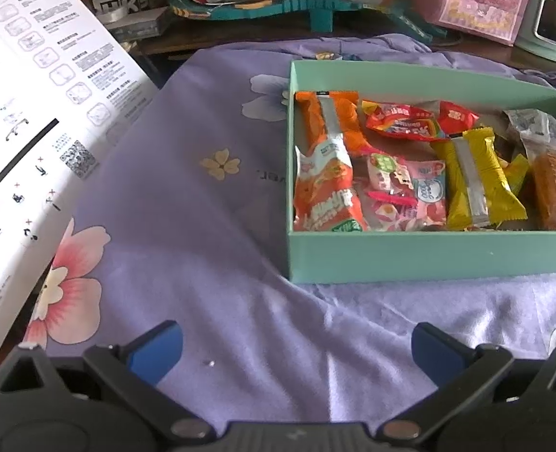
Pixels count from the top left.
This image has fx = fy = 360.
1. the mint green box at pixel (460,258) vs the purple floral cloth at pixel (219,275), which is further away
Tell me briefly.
Probably the purple floral cloth.
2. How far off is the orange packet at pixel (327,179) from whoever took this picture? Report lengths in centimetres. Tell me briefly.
That's 28.3 centimetres.
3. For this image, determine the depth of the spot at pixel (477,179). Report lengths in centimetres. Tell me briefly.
26.9 centimetres from the camera.
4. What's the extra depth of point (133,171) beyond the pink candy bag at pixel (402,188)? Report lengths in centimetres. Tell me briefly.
About 7.1 centimetres.
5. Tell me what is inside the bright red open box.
The open box is pale green, not red; it holds colorful packets.
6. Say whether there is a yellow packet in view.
Yes, there is.
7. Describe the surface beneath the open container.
It is covered with a purple cloth printed with flowers.
